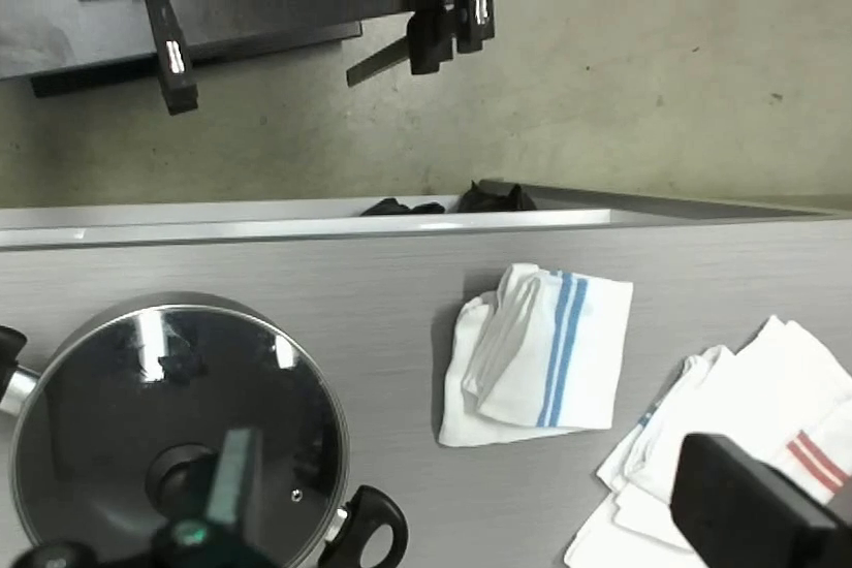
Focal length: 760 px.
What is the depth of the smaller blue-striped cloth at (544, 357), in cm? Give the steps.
Physical size ≈ 14.6 cm
Endpoints: (532, 427), (560, 270)
Apparent size = √((560 − 532)² + (427 − 270)²) = 159 px
Depth = focal length × physical size ÷ apparent size = 760 × 14.6 ÷ 159 = 69.8 cm
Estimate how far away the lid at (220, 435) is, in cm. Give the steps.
Physical size ≈ 23.6 cm
Endpoints: (20, 426), (341, 441)
Apparent size = √((341 − 20)² + (441 − 426)²) = 321 px
Depth = focal length × physical size ÷ apparent size = 760 × 23.6 ÷ 321 = 55.9 cm
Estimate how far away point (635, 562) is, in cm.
79.6
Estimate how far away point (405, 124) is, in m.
1.59
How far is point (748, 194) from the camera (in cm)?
179.8
